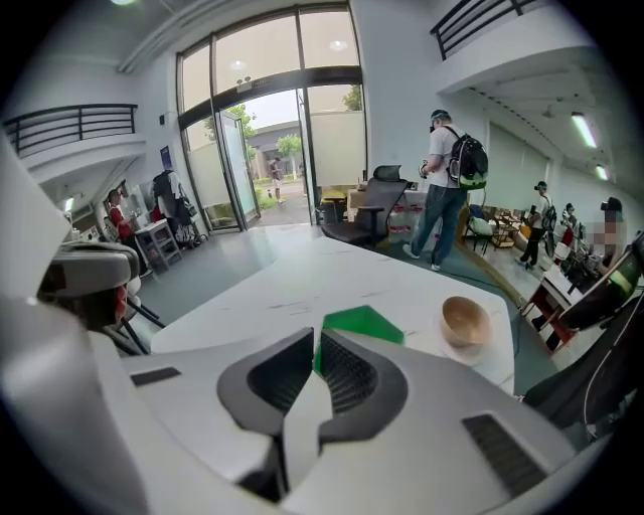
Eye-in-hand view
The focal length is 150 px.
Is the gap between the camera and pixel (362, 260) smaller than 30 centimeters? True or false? False
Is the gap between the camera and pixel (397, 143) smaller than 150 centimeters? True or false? False
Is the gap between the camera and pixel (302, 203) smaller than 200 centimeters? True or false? False
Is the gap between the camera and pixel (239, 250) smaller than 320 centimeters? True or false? True
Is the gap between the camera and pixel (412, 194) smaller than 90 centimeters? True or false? False
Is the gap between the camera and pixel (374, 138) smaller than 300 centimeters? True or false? True
